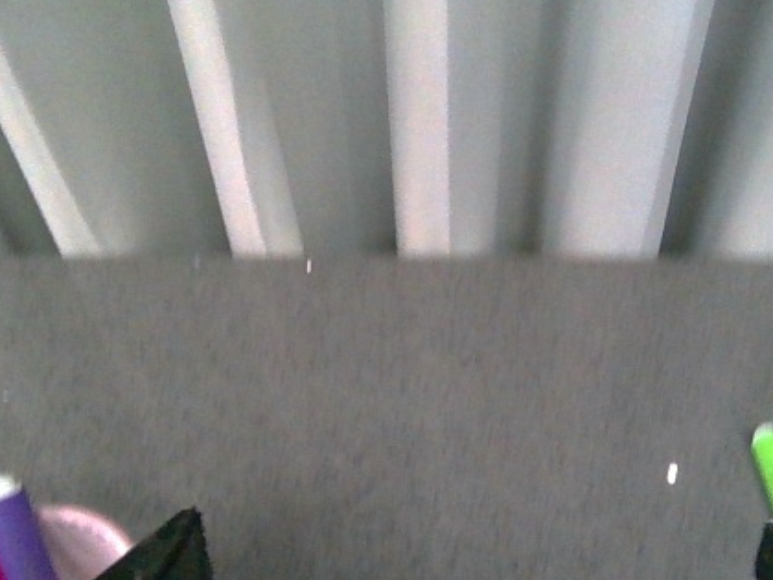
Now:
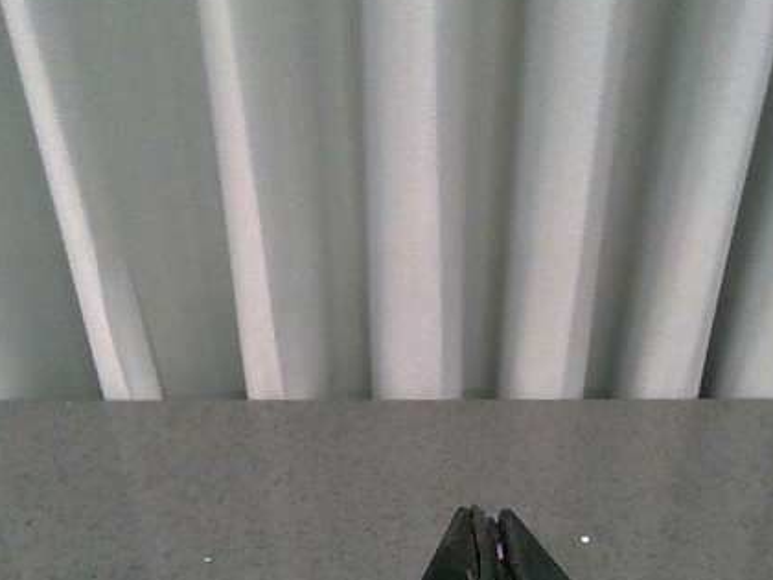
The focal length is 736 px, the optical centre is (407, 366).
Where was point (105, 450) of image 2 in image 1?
[252, 321]
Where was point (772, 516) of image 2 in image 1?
out of view
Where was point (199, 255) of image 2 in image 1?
[348, 77]
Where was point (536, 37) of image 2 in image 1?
out of view
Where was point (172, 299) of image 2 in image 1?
[315, 134]
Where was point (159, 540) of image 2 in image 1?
[341, 438]
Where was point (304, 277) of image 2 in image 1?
[484, 106]
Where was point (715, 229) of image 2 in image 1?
out of view
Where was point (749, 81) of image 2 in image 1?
out of view
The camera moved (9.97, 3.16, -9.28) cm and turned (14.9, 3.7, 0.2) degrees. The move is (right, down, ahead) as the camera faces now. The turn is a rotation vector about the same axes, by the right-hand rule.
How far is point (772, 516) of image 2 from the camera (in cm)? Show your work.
Match in image 1: out of view, so can't triangulate
Depth ~ 49.1 cm
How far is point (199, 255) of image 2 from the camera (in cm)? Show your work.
Match in image 1: (348, 77)
Lens distortion: small
Without the rotation = (348, 77) rotated by (-14.9, -3.7, -0.2) degrees = (304, 281)
Shift in x = 304 - 199 = 105 px
Pixels from centre = 304 - 407 = -103 px
Depth = (focal length * move right - pixels from centre * move ahead) / shift = (736 * 9.97 - (-103) * (-9.28)) / 105 = (7337.92 - 955.84) / 105 = 6382.08 / 105 = 60.8 cm
